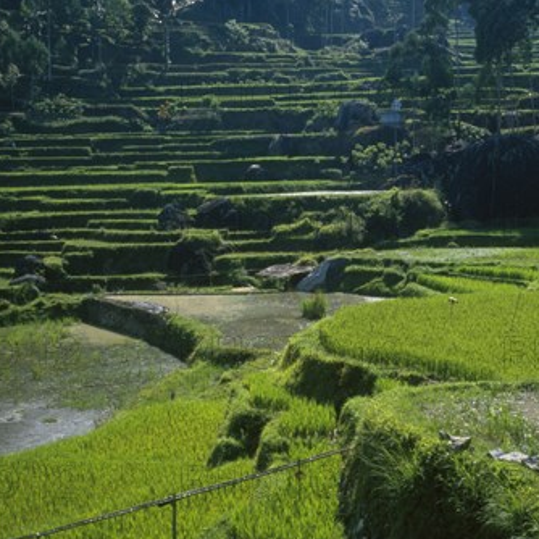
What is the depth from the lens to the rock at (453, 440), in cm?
773.4
